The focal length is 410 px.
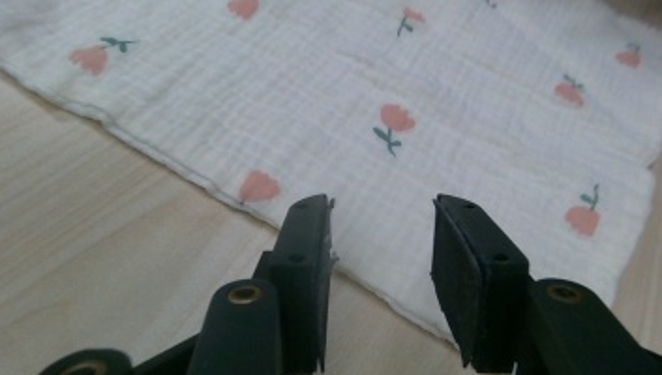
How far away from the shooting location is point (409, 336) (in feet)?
0.456

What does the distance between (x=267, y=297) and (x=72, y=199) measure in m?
0.113

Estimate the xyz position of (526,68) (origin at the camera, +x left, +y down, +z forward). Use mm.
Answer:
(-113, -69, 234)

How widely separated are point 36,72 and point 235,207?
0.105 m

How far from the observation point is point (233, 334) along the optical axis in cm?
6.1

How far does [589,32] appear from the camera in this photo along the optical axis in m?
0.270

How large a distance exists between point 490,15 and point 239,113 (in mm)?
179

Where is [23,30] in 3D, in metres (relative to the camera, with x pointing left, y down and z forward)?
(0.135, -0.069, 0.185)

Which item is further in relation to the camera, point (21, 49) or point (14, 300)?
point (21, 49)

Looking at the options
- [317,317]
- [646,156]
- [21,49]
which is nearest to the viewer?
[317,317]

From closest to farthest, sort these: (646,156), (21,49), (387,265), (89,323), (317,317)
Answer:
(317,317), (89,323), (387,265), (21,49), (646,156)

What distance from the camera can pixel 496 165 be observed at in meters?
0.189

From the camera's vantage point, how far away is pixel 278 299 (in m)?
0.075

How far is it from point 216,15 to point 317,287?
0.593ft

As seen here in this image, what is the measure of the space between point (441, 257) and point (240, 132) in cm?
11.0

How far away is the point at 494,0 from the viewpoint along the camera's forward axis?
0.885 feet

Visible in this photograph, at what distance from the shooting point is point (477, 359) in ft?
0.248

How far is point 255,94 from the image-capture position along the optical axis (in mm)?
188

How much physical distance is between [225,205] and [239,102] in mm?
53

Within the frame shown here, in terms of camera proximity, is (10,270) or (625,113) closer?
(10,270)

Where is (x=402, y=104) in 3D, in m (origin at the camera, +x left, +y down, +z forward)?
(-0.035, -0.041, 0.201)

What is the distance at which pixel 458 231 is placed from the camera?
0.283ft

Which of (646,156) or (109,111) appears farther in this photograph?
(646,156)
